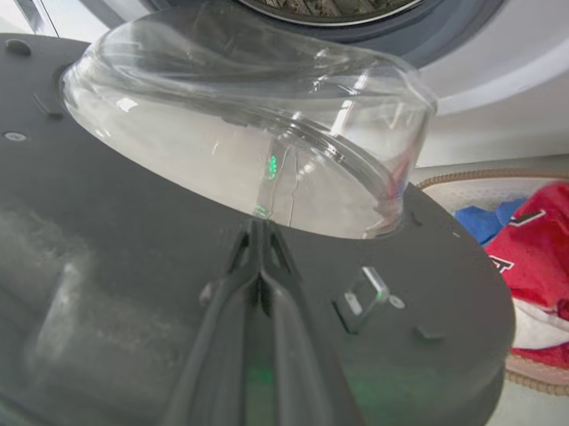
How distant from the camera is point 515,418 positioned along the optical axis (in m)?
0.460

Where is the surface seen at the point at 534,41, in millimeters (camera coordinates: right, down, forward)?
(218, -150, 272)

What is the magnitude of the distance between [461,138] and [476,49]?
177mm

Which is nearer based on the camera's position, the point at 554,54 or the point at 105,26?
the point at 554,54

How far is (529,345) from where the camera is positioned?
399 millimetres

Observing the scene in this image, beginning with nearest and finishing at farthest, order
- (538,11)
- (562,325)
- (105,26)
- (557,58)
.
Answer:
(538,11) → (557,58) → (105,26) → (562,325)

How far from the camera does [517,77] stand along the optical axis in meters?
0.314

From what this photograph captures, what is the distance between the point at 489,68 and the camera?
31.9 centimetres

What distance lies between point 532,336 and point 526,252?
0.117 metres

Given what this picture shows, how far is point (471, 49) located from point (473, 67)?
2.9cm

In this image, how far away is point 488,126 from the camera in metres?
0.404

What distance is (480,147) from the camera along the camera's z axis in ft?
1.524

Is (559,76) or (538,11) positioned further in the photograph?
(559,76)

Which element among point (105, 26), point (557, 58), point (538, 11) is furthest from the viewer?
point (105, 26)

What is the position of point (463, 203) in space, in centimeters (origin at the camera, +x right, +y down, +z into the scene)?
(29.3, -1.6, 52.2)

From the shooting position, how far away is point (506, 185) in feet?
1.401

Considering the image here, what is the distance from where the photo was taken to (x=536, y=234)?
0.371m

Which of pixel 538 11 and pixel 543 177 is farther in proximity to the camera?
pixel 543 177

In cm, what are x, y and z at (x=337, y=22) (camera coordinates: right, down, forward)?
(7.3, -26.6, 42.2)

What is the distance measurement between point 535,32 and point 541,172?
179 millimetres

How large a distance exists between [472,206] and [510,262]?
0.483ft

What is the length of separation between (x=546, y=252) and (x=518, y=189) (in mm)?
92

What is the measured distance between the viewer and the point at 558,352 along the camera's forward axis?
38.1cm
